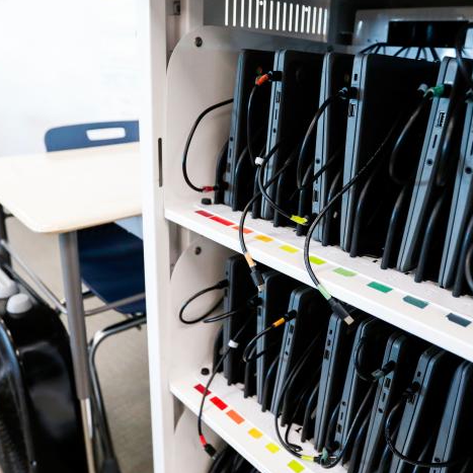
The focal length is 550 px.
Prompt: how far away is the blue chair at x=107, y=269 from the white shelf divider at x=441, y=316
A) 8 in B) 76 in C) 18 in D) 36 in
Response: D

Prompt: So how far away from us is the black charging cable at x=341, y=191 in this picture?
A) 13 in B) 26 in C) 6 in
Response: B

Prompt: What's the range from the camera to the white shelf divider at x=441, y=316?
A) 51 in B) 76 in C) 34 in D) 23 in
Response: D

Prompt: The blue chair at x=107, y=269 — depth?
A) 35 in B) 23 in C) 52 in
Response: C

